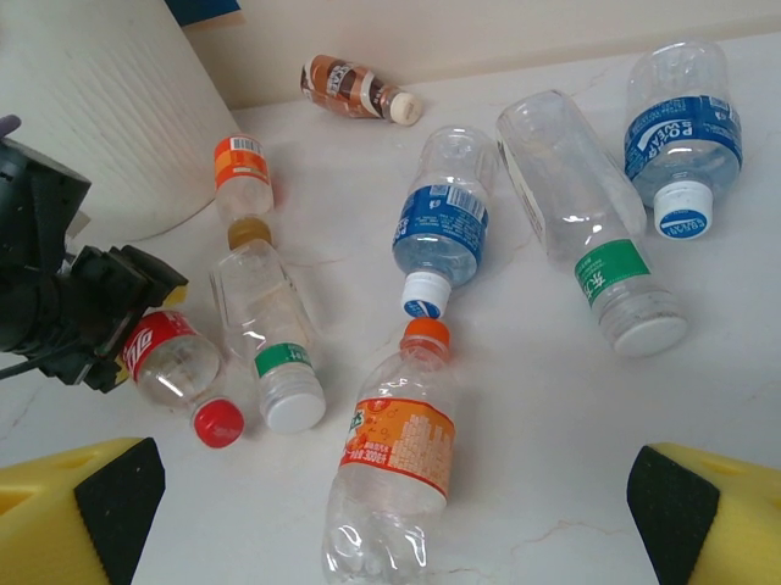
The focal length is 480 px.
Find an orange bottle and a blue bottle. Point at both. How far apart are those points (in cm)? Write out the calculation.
Orange bottle: at (345, 88), depth ≈ 53.5 cm
Blue bottle: at (443, 224), depth ≈ 31.8 cm
Gap in the image plane ≈ 20.2 cm
Depth gap = 53.5 - 31.8 = 21.7 cm
Straight-line distance = √(gap in the image plane² + depth gap²) = √(20.2² + 21.7²) = 29.6 cm
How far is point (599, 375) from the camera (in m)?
0.28
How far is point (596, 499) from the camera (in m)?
0.24
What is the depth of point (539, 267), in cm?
34.1
